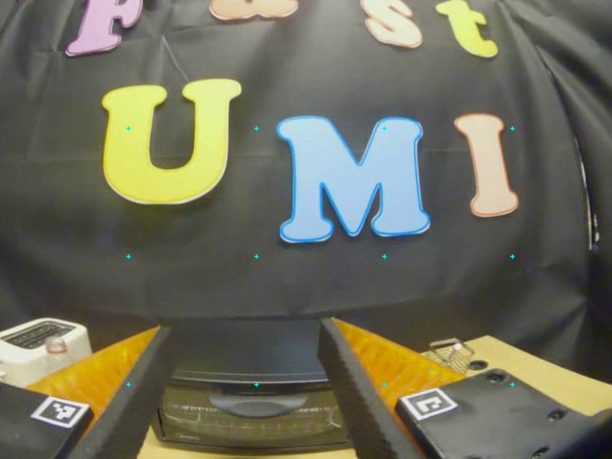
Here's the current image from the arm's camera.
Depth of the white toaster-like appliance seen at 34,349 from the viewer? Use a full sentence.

The camera is separated from the white toaster-like appliance seen at 34,349 by 35.9 centimeters.

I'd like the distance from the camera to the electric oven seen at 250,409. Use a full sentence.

The electric oven seen at 250,409 lies at roughly 34.8 centimeters from the camera.

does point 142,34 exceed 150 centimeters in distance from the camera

no

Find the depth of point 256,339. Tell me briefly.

Point 256,339 lies at roughly 49.7 centimeters from the camera.

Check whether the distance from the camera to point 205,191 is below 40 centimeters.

no

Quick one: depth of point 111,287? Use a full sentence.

The estimated depth of point 111,287 from the camera is 62.8 centimeters.

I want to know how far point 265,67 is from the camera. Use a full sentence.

Relative to the camera, point 265,67 sits at a depth of 72.1 centimeters.

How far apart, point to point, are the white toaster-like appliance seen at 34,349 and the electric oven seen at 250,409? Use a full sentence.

distance from the white toaster-like appliance seen at 34,349 to the electric oven seen at 250,409 is roughly 37.0 centimeters

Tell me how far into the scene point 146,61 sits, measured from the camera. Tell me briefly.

In camera coordinates, point 146,61 has a depth of 67.4 centimeters.

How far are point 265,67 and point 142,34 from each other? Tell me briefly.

Between point 265,67 and point 142,34, the distance is 40.9 centimeters.

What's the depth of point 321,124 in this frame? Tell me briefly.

The camera sees point 321,124 at a depth of 72.3 centimeters.

